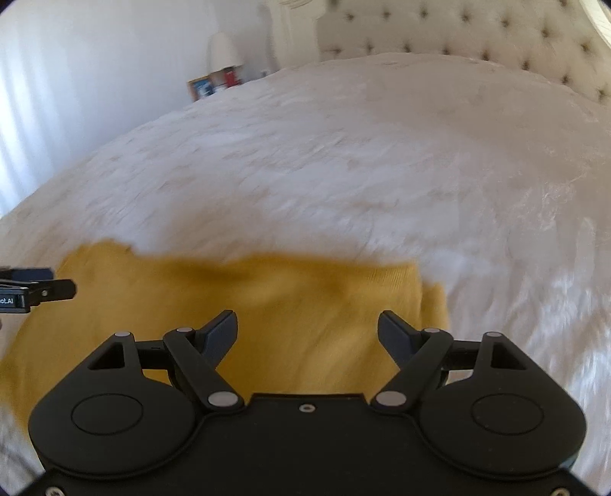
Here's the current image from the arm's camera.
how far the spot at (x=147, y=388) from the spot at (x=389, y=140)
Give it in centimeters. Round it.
43 cm.
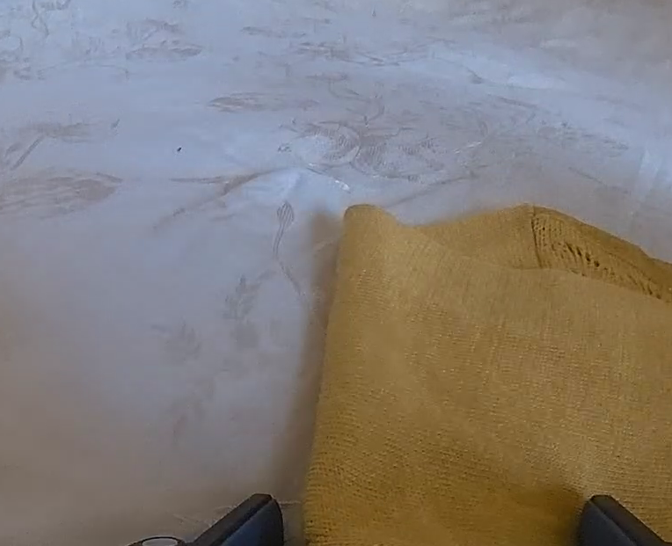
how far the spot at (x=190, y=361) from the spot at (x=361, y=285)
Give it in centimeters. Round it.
5 cm.
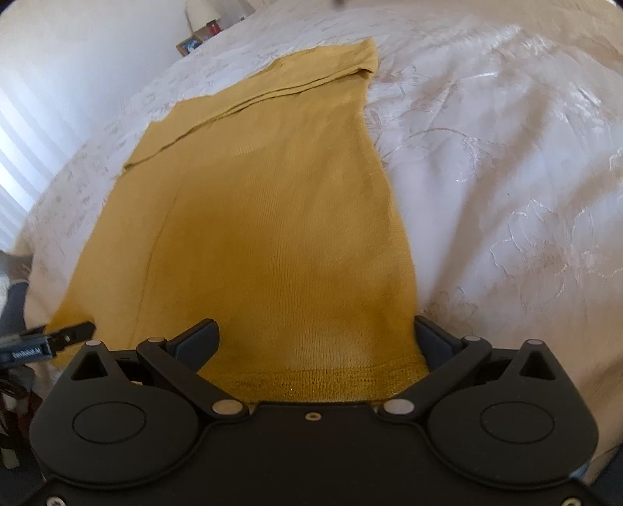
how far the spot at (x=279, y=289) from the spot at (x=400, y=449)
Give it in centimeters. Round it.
12 cm.
